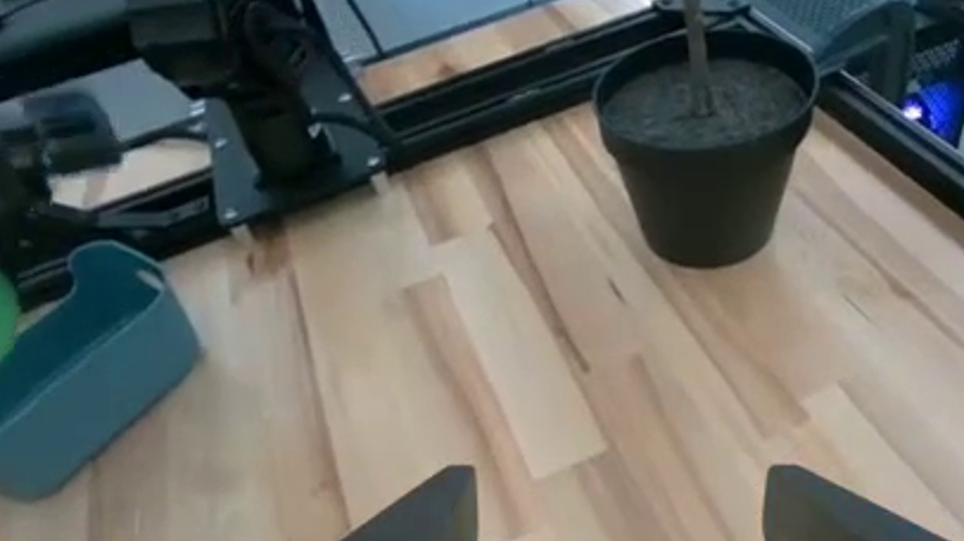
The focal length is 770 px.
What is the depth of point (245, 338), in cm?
49.4
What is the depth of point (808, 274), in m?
0.444
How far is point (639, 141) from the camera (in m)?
0.390
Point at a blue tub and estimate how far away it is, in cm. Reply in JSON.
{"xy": [13, 423], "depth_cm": 39.0}
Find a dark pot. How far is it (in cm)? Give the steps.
Location: (704, 191)
Endpoints: (609, 149), (794, 149)
Span in the image = 794 - 609 = 185 px
Actual span: about 9.6 cm
Depth = focal length * actual span / span in the image = 770 * 9.6 / 185 = 40.0 cm
